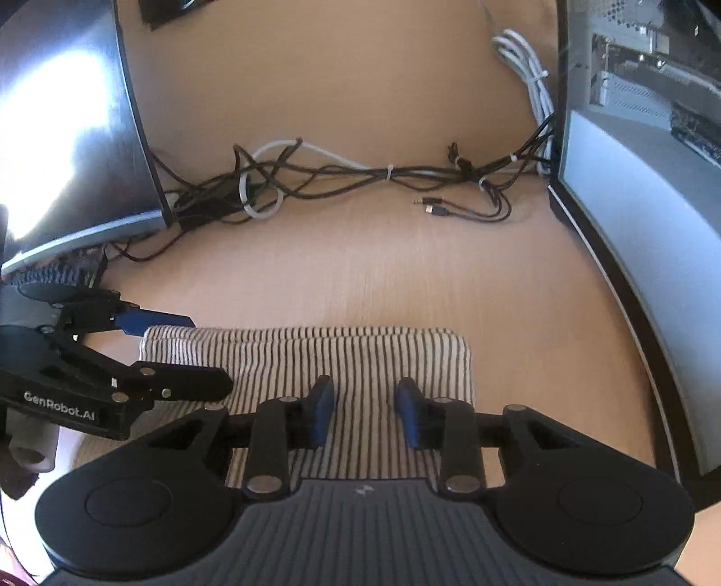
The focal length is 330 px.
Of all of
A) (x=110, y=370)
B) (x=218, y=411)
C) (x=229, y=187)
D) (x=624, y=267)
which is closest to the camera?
(x=218, y=411)

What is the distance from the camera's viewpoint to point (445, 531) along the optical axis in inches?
1.79

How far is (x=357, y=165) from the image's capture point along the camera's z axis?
15.29 inches

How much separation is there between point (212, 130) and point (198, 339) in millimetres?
353

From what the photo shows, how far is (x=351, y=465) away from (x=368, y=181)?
329 mm

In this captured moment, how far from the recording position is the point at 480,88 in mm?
313

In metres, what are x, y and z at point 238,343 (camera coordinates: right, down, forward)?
(-0.059, 0.016, 0.148)

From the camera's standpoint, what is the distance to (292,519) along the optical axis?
0.160ft

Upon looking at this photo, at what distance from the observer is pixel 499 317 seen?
232 millimetres

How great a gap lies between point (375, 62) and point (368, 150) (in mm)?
115

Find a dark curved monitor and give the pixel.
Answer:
(631, 225)

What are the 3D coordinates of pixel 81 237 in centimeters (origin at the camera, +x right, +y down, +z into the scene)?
(-29.1, -7.3, 24.5)

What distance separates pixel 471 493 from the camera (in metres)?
0.052

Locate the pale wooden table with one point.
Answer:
(369, 270)

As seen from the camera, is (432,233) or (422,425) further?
(432,233)

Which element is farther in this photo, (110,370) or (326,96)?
(326,96)

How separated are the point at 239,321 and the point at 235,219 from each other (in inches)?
7.38

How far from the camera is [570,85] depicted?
0.224 meters

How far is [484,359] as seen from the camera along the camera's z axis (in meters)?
0.210
